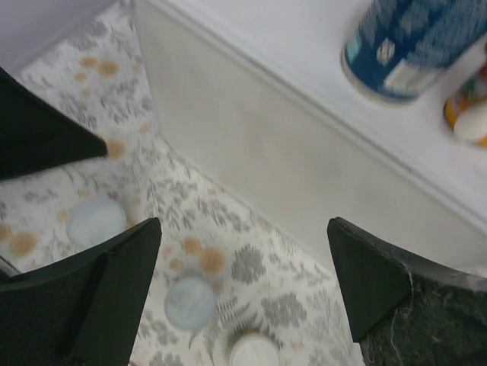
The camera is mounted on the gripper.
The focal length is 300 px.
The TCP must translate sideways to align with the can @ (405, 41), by 4.5in to the right.
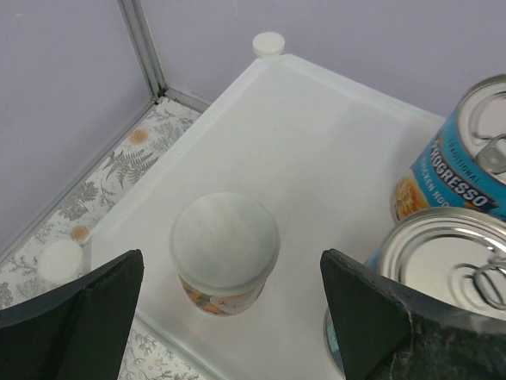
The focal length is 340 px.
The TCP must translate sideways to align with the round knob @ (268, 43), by 1.5in to the right.
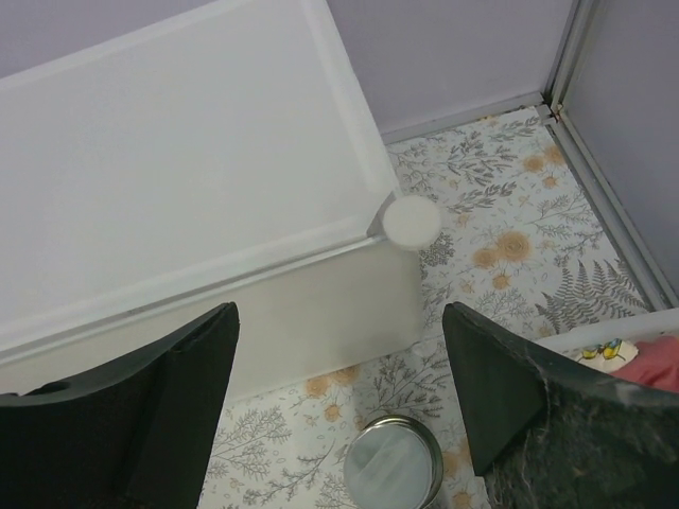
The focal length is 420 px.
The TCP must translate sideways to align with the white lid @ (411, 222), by 1.7in to the right.
